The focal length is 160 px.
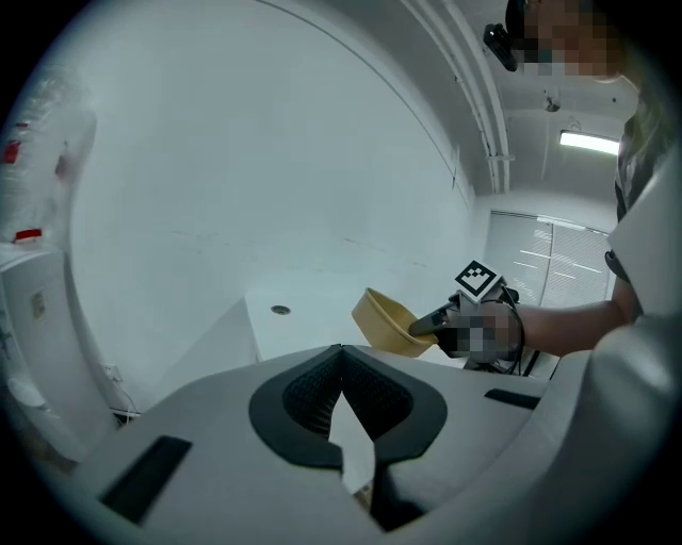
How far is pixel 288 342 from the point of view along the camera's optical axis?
1.249 ft

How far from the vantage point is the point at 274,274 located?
2.011 feet

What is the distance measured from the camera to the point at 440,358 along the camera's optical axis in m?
0.472

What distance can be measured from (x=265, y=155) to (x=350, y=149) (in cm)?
42.2

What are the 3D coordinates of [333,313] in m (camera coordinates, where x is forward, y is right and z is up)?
(0.644, -0.039, -0.171)

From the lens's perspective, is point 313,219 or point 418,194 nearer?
point 313,219

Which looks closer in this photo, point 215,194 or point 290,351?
point 290,351

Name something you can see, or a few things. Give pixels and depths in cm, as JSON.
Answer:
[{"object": "container", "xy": [387, 319], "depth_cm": 20.9}]

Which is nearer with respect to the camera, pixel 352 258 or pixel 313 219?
pixel 313 219

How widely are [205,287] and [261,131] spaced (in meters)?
0.604

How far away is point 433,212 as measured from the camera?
1.343 meters

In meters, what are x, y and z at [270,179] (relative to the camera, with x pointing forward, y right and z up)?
(0.518, -0.268, 0.344)

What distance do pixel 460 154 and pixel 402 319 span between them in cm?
275.2

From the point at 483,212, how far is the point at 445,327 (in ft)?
11.660

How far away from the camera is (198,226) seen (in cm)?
41.0

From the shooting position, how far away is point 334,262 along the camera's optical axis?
78.2 centimetres

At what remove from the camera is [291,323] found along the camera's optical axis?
477 millimetres

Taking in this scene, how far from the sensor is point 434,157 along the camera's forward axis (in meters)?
1.217
